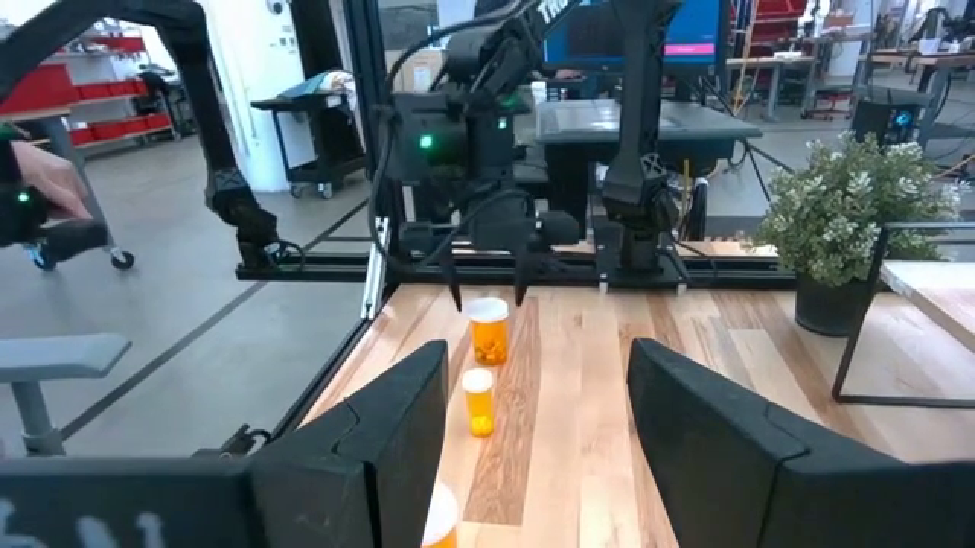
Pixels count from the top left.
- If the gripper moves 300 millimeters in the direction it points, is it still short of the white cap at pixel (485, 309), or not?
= yes
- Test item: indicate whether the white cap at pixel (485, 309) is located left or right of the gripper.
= left
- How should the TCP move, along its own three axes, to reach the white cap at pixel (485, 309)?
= left: 19 millimeters / down: 171 millimeters / forward: 405 millimeters
